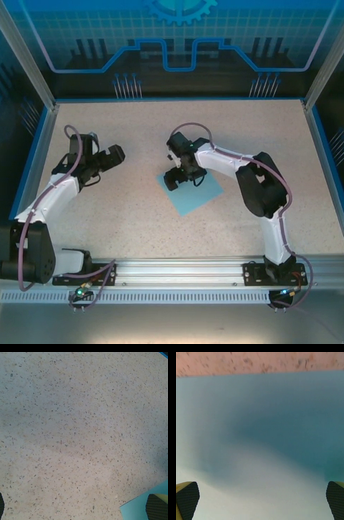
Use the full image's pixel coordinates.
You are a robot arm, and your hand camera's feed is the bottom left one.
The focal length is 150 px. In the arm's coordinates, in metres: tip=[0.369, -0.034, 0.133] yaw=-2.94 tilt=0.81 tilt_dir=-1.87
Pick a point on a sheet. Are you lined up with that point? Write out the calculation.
Sheet: at (136, 514)
Going straight down, the gripper lands at: (33, 487)
Gap right in the picture: about 0.185 m
Gap up in the picture: about -0.050 m
Picture right, in the arm's axes = (cos(yaw), sin(yaw)) = (cos(-2.94), sin(-2.94)) = (-0.980, -0.200)
Picture up, in the arm's axes = (-sin(yaw), cos(yaw)) = (0.200, -0.980)
Move = gap right * picture right + gap up * picture up = 0.185 * (-0.980, -0.200) + (-0.050) * (0.200, -0.980) = (-0.191, 0.012) m
Target = tip + move = (0.369, -0.034) + (-0.191, 0.012) = (0.178, -0.022) m
Distance to move = sqrt((-0.191)^2 + 0.012^2) = 0.191 m
Lined up (within 0.02 m)? 0.191 >= 0.02, so no
